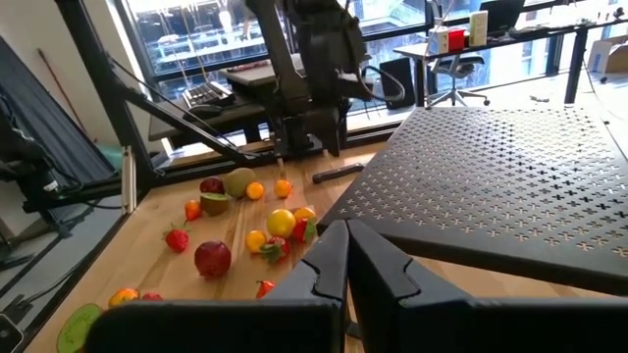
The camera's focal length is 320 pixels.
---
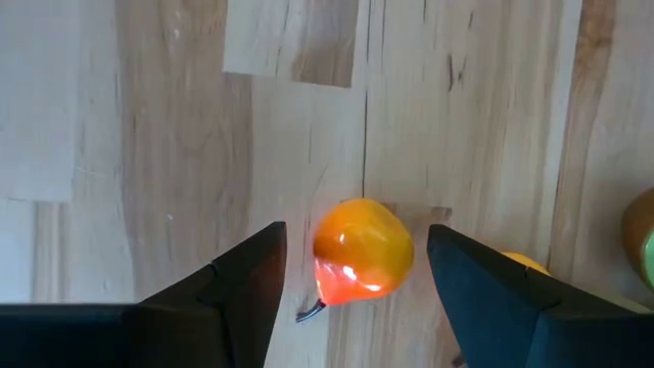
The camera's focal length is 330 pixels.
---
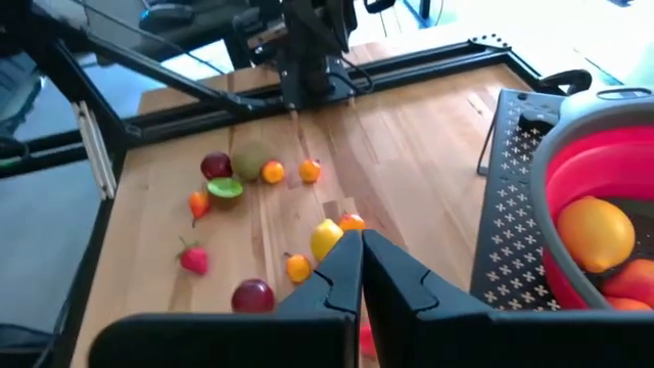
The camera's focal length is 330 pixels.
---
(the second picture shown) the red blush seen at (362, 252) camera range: 9.4 cm
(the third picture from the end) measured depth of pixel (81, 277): 47.0 cm
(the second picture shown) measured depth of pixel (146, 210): 10.6 cm
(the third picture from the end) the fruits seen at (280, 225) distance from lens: 45.4 cm
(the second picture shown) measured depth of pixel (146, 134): 10.5 cm
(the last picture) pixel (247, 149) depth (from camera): 49.2 cm
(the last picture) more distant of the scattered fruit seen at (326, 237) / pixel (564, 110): the scattered fruit seen at (326, 237)
